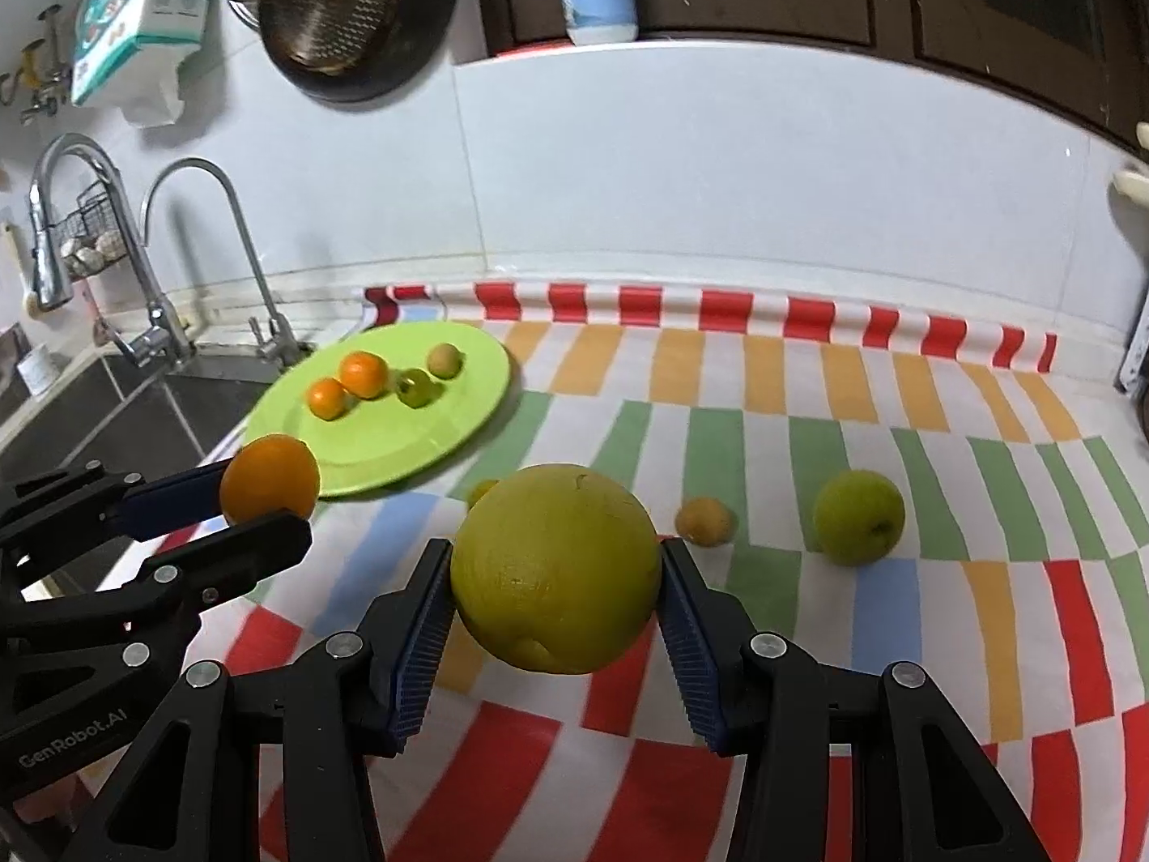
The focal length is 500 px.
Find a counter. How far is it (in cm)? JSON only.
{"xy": [789, 425], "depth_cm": 31.0}
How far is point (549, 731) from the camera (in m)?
0.179
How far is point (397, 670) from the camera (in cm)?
7.3
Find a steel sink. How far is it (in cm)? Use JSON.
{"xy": [127, 402], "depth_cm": 52.6}
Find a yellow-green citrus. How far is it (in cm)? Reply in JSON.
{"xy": [555, 569], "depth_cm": 9.4}
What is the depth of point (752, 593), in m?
0.219
